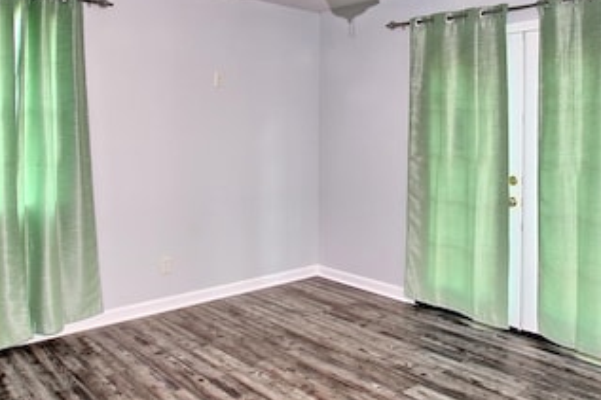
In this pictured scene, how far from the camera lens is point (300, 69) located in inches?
202

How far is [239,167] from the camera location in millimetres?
4847

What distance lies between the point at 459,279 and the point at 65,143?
2923 millimetres

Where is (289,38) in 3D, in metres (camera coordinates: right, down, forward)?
(-0.09, -1.51, 5.01)

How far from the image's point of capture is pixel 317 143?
17.5 feet

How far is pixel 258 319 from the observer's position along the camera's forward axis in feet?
14.0

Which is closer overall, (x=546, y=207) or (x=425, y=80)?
(x=546, y=207)

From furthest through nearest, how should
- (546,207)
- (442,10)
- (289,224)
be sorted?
(289,224)
(442,10)
(546,207)

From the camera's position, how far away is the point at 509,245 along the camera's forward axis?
12.5 ft

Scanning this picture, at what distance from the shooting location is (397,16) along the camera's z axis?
14.5 ft

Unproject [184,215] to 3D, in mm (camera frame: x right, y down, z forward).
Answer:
(-900, 98, 4572)

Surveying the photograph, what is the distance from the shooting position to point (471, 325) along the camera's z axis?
4.00 meters

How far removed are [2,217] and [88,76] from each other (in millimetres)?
1072

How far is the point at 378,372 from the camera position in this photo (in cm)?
331

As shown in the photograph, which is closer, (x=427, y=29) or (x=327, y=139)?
(x=427, y=29)

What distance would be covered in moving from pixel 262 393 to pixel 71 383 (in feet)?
3.53

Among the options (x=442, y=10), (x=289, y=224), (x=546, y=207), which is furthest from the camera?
(x=289, y=224)

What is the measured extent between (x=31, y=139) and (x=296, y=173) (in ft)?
7.44

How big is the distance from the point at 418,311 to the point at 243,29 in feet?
9.06

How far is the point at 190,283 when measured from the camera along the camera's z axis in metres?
4.66

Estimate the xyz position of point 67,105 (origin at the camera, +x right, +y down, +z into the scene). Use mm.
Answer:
(-1527, -648, 3798)

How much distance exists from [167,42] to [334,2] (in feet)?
4.84
